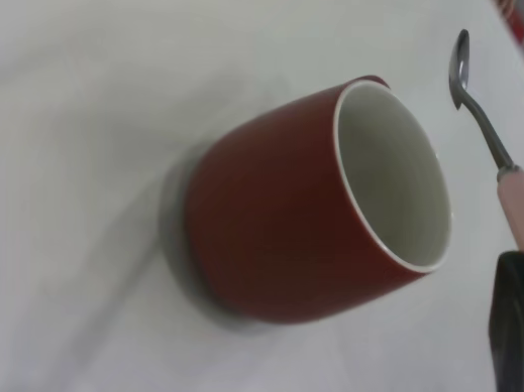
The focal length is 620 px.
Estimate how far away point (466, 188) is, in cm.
49.8
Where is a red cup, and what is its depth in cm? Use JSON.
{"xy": [319, 201], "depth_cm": 21.7}
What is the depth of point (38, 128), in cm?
23.2
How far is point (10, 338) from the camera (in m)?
0.20
